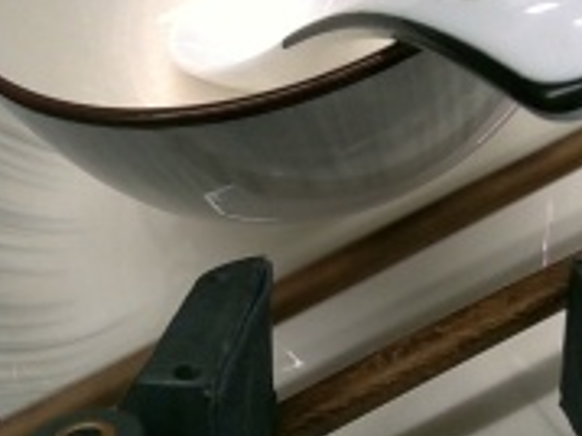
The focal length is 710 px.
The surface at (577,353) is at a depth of 8.7 cm.
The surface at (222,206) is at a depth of 11.1 cm.
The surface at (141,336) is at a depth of 15.1 cm.
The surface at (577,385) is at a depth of 8.7 cm.
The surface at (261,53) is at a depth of 15.2 cm.
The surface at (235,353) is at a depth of 7.5 cm.
